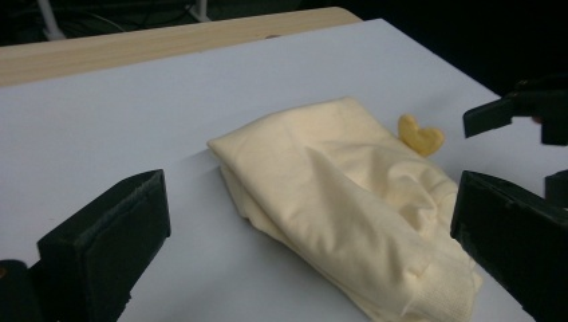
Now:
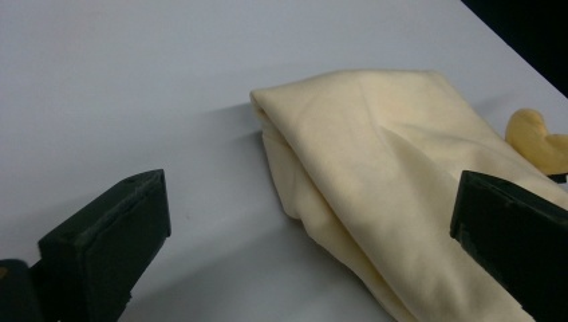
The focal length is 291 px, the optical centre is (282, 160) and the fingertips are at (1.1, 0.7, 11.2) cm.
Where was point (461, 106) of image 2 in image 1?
[367, 120]
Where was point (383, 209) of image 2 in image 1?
[294, 202]
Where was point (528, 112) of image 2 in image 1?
[406, 116]
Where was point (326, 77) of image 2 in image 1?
[257, 121]
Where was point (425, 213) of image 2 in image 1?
[326, 203]
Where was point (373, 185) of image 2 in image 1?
[289, 188]
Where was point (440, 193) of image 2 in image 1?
[336, 188]
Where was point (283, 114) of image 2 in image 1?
[226, 154]
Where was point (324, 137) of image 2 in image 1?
[254, 163]
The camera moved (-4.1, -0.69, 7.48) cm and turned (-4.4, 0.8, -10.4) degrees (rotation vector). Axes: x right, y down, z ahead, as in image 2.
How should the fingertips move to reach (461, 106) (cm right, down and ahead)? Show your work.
In image 1: (367, 120)
Lens distortion: small
With the camera's turn undone = (367, 120) rotated by (4.4, -0.8, 10.4) degrees = (371, 113)
Parallax in x = 371 - 461 = -90 px
Pixels from centre = 371 - 282 = 89 px
Depth = (focal length × move right - pixels from centre × move ahead) / parallax = (291 × (-4.1) - 89 × 7.48) / (-90) = (-1193.1 - 665.72) / (-90) = -1858.82 / (-90) = 20.7 cm
Right of the camera = (x - centre x) × depth / focal length = (461 - 282) × 20.7 / 291 = 12.7 cm
Down from the camera = (y - centre y) × depth / focal length = (106 - 160) × 20.7 / 291 = -3.8 cm
Offset = (right, down, depth) - fingertips = (12.7, -3.8, 20.7) - (1.1, 0.7, 11.2) = (11.6, -4.5, 9.5) cm
Between the fingers? no
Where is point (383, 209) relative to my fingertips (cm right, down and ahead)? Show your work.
In image 1: (294, 202)
Lens distortion: small
With the camera's turn undone = (294, 202) rotated by (4.4, -0.8, 10.4) degrees = (284, 181)
Parallax in x = 284 - 383 = -99 px
Pixels from centre = 284 - 282 = 2 px
Depth = (focal length × move right - pixels from centre × move ahead) / parallax = (291 × (-4.1) - 2 × 7.48) / (-99) = (-1193.1 - 14.96) / (-99) = -1208.06 / (-99) = 12.2 cm
Right of the camera = (x - centre x) × depth / focal length = (383 - 282) × 12.2 / 291 = 4.2 cm
Down from the camera = (y - centre y) × depth / focal length = (209 - 160) × 12.2 / 291 = 2.1 cm
Offset = (right, down, depth) - fingertips = (4.2, 2.1, 12.2) - (1.1, 0.7, 11.2) = (3.1, 1.4, 1.0) cm
Between the fingers? maybe
